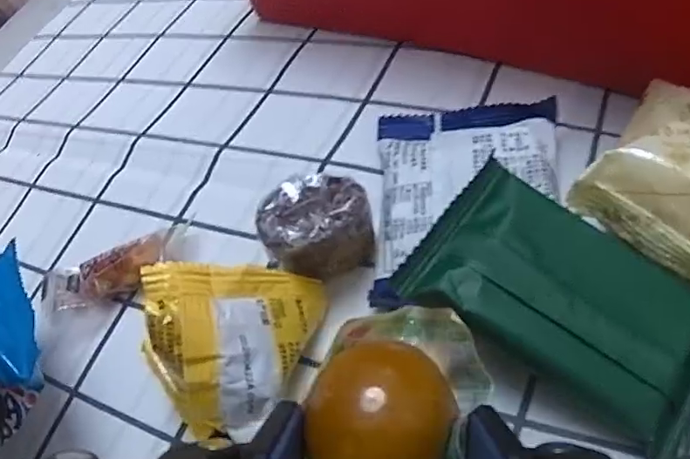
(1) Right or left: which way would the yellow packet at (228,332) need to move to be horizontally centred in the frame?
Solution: right
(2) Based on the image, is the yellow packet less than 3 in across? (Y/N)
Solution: Y
